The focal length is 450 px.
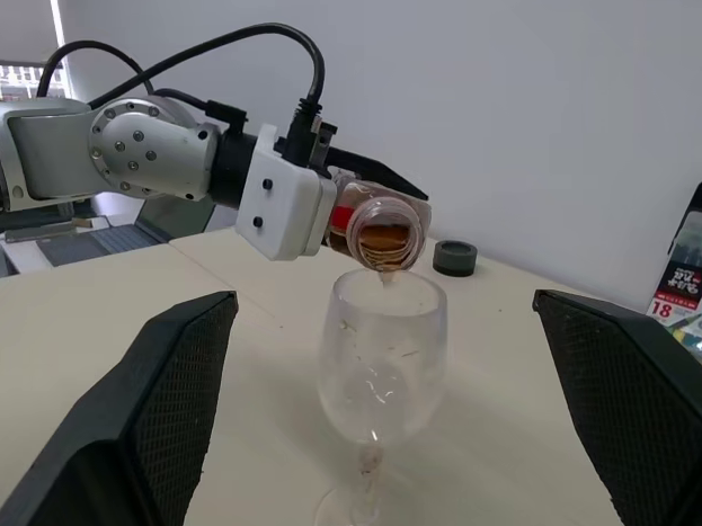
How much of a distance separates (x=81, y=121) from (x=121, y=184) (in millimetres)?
39

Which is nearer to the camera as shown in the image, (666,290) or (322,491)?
(322,491)

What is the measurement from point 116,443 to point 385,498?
30.0cm

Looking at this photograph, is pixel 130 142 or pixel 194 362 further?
pixel 130 142

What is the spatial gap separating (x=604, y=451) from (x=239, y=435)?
333 mm

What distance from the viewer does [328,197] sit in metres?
0.225

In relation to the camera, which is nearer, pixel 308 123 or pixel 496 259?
pixel 308 123

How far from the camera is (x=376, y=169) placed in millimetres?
263

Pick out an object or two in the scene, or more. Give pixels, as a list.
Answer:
- clear stemmed glass [381, 353]

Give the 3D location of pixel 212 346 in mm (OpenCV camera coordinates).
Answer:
(-27, 16, 85)

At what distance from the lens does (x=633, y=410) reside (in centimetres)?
7.0

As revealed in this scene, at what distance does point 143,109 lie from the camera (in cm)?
24.9

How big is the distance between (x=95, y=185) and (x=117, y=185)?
0.50 inches

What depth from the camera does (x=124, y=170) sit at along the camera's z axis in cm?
25.3

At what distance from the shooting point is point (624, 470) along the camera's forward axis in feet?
0.235

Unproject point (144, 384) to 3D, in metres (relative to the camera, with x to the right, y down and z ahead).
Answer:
(-0.029, 0.017, 0.062)

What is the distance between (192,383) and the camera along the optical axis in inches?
2.89

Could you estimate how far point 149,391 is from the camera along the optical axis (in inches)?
2.40
